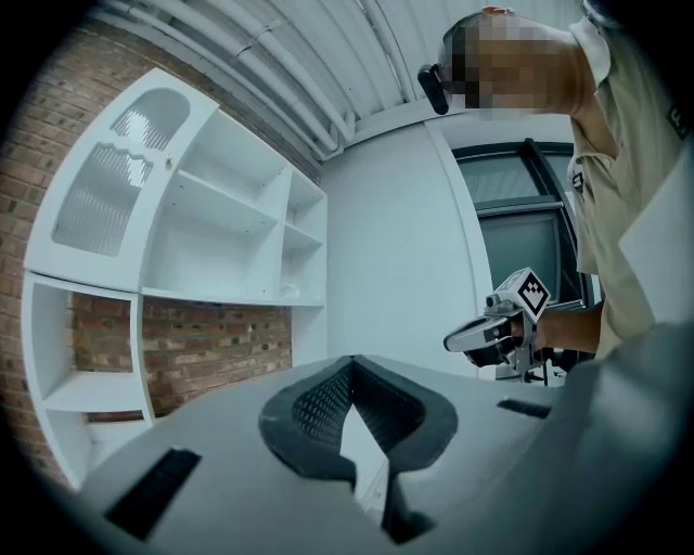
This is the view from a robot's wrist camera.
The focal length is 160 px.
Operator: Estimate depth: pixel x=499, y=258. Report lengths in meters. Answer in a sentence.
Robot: Relative to the camera, pixel x=499, y=258 sits at a depth of 1.052 meters.
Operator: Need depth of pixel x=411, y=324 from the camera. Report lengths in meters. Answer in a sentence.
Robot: The range from the camera to pixel x=411, y=324 is 0.914 meters.
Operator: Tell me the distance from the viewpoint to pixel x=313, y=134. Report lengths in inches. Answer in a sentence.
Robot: The estimated depth of pixel x=313, y=134 from the camera is 41.8 inches.
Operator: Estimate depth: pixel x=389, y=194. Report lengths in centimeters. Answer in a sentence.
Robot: The camera is separated from pixel x=389, y=194 by 109.9 centimeters.
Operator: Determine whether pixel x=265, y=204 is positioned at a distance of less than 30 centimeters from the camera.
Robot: No
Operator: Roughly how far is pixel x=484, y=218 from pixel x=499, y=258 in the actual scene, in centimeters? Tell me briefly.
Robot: Straight-line distance, pixel x=484, y=218 to pixel x=499, y=258: 37.3 centimeters.
